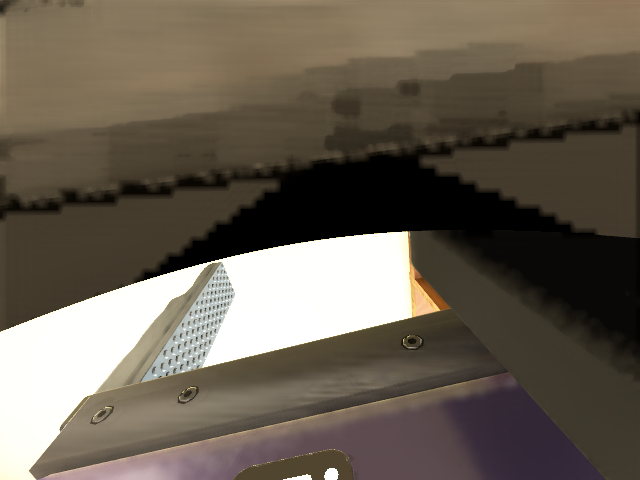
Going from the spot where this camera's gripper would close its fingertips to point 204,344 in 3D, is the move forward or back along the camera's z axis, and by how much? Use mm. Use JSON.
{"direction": "back", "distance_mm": 45}

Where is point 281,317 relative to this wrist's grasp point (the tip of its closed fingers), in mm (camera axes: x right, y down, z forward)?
(-141, 278, 967)

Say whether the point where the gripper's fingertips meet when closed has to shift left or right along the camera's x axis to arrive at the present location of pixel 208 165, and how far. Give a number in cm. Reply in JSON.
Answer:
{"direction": "left", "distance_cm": 3.3}

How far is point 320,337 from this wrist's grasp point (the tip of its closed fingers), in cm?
106.7

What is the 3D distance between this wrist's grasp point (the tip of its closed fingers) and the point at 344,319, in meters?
1.03

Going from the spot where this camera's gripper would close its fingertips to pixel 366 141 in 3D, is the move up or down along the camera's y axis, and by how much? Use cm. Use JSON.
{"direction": "up", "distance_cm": 4.0}

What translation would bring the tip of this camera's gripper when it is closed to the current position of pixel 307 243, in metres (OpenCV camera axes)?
(-0.042, 0.003, 0.887)

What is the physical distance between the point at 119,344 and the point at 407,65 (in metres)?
1.37

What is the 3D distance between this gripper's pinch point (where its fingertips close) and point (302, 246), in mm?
891

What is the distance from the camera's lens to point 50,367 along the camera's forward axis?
1158mm

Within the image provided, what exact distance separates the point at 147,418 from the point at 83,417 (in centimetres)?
1.9

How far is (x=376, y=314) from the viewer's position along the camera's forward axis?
3.847ft

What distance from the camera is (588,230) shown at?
0.051 ft

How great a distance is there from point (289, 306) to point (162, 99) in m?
1.09

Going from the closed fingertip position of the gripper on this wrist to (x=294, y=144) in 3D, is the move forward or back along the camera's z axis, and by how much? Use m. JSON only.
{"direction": "back", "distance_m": 0.090}

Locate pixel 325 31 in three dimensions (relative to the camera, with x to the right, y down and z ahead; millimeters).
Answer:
(2, -58, 87)

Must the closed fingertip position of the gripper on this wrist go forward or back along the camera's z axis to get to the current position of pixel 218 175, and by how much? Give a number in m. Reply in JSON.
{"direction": "back", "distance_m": 0.092}

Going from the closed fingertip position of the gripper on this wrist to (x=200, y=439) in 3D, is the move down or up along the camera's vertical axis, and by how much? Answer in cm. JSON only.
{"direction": "down", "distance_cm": 2.9}

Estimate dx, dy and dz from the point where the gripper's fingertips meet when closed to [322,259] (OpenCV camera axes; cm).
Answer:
(1.0, 5.9, 90.8)

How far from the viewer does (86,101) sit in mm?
89
